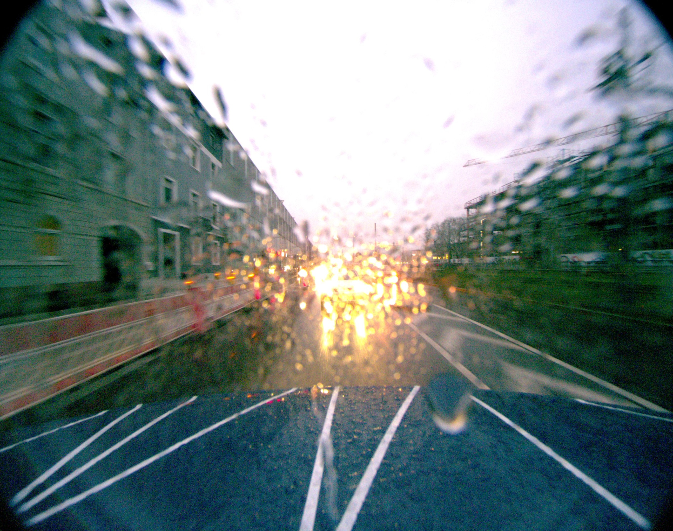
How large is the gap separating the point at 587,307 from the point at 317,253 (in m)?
13.5

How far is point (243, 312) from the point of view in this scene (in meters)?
8.56

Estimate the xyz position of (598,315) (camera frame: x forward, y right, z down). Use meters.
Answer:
(6.08, 6.72, 1.23)

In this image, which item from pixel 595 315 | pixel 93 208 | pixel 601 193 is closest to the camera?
pixel 595 315

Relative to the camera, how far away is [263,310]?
9.71 m

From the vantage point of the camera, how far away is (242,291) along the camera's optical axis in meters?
8.64

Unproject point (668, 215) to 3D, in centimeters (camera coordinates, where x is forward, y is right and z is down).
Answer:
(3312, 4636, -741)

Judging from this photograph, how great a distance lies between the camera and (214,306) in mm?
6561

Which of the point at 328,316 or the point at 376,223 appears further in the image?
the point at 376,223

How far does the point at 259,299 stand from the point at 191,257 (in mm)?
12157

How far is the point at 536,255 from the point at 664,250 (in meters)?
22.8

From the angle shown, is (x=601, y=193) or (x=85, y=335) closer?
(x=85, y=335)

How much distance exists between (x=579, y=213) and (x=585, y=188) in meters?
4.27

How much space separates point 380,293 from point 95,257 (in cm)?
1353

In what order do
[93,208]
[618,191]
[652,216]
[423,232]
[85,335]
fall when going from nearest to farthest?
[85,335] < [618,191] < [93,208] < [423,232] < [652,216]

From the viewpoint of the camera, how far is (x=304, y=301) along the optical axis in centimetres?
1692

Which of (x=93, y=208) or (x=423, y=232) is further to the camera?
(x=423, y=232)

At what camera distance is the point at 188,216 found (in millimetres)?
18164

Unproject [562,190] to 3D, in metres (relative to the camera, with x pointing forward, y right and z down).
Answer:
(45.71, 43.35, -15.07)

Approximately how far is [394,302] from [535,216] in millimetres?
60910

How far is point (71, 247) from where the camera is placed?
32.4 ft

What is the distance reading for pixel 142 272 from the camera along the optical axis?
13.7 m

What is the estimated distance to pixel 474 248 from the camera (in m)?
73.2
